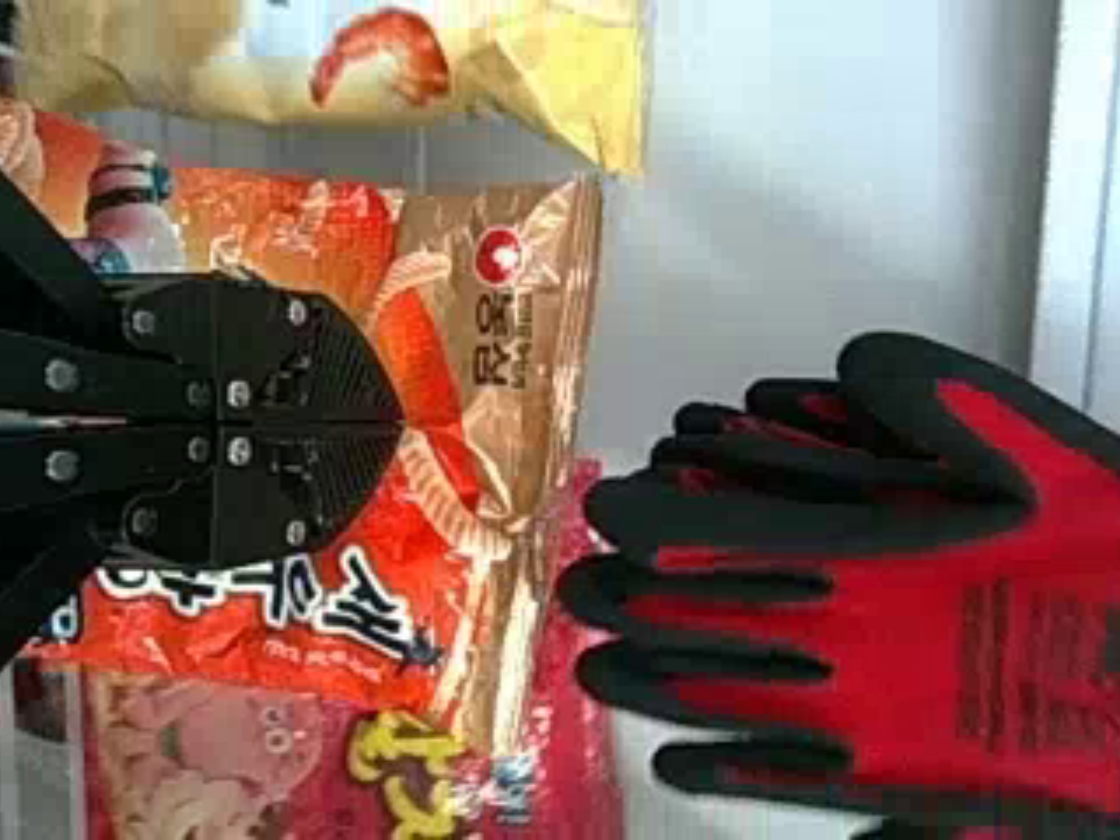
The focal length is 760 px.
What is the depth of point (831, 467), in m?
0.20
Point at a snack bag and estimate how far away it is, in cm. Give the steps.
Position in the image: (383, 61)
Opposite edges: (19, 85), (645, 85)
Span in the image = 645 - 19 = 626 px
True span ~ 22.1 cm
Distance from the camera = focal length * true span / span in the image = 760 * 22.1 / 626 = 26.8 cm
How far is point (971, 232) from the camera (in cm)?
25.9
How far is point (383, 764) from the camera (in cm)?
29.4
